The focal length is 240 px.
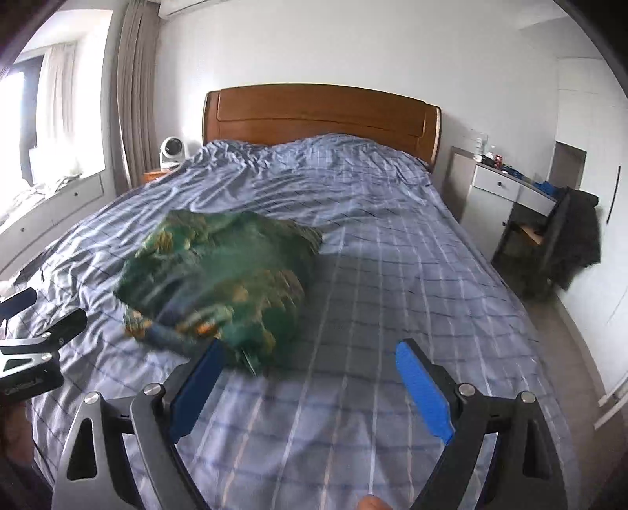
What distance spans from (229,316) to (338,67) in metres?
1.905

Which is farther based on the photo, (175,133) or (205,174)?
(175,133)

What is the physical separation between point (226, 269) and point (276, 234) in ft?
0.423

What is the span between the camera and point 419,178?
1.126 metres

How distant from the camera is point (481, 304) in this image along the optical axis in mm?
394

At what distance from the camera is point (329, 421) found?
0.711ft

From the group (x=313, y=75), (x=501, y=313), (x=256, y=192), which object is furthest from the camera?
(x=313, y=75)

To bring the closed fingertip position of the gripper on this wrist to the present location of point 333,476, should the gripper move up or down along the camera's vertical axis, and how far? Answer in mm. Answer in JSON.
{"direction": "down", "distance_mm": 157}

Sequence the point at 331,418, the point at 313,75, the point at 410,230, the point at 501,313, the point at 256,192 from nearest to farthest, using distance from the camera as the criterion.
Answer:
the point at 331,418, the point at 501,313, the point at 410,230, the point at 256,192, the point at 313,75

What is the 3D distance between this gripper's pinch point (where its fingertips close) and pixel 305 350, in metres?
0.182

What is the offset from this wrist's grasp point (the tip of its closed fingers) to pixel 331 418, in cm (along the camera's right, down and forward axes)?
(2.4, 11.8, 9.0)

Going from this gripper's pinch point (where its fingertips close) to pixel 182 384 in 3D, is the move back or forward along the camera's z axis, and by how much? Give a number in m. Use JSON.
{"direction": "back", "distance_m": 0.058}

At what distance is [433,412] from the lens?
0.068 m

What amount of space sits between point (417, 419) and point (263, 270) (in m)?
0.280

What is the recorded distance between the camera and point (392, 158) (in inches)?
50.02

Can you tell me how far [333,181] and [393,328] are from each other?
94.0cm

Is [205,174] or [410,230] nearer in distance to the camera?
[410,230]

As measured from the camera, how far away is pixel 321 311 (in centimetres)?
36.3

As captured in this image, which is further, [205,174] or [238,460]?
[205,174]

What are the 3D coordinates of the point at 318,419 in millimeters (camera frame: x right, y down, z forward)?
(11, 155, 218)

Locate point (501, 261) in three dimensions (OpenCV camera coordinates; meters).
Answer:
(1.791, -0.082, 1.718)

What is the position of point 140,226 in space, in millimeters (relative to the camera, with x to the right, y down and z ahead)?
(-509, -135, 604)

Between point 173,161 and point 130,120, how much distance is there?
2.207 ft

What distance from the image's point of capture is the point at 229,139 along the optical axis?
5.067 ft

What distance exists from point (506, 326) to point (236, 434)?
0.483 meters

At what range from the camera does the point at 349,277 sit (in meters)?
0.444

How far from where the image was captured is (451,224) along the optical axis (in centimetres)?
80.6
